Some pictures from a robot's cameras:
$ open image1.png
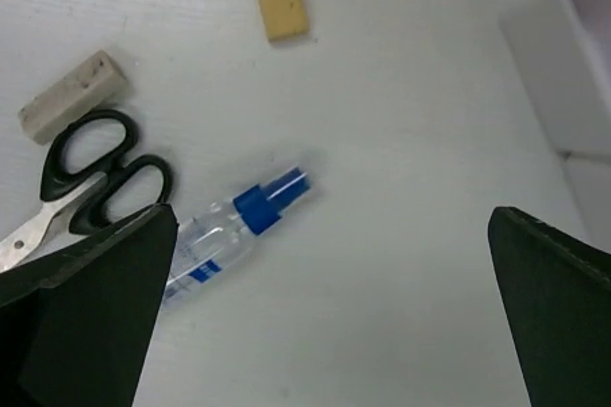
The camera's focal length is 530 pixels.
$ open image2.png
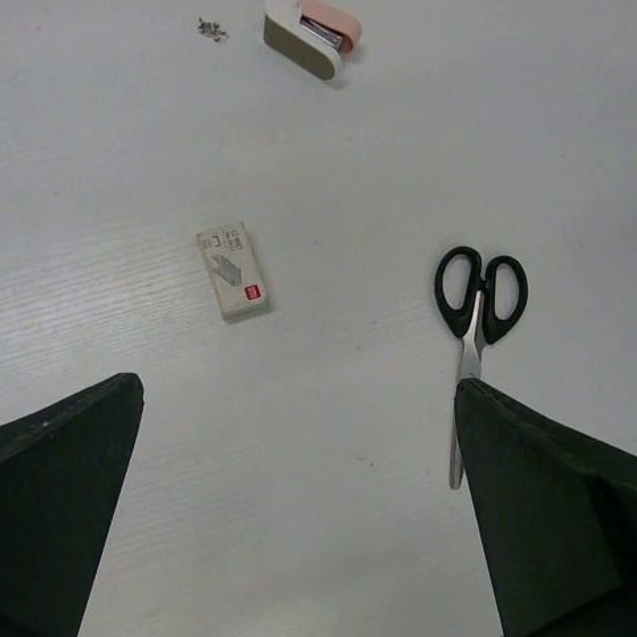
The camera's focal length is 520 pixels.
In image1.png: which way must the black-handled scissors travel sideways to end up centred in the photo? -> right
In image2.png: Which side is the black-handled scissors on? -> right
